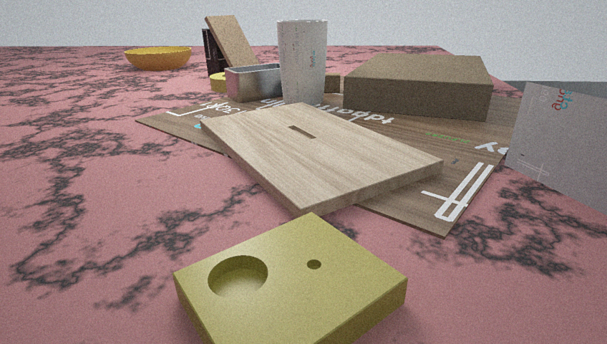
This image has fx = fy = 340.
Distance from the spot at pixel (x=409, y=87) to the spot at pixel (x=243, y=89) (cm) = 20 centimeters
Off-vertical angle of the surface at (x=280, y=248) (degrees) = 90°
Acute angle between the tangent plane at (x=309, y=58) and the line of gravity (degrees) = 2°
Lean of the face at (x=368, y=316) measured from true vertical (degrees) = 0°
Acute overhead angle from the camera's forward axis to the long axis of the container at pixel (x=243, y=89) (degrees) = 59°
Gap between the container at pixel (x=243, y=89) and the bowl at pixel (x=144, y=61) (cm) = 27 centimeters
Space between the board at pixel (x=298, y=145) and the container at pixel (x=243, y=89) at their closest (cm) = 7 centimeters
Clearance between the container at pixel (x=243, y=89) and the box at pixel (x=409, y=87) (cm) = 9 centimeters
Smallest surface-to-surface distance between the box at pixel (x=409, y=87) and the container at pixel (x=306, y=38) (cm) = 3 centimeters
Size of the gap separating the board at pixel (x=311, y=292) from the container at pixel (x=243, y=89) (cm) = 29 centimeters
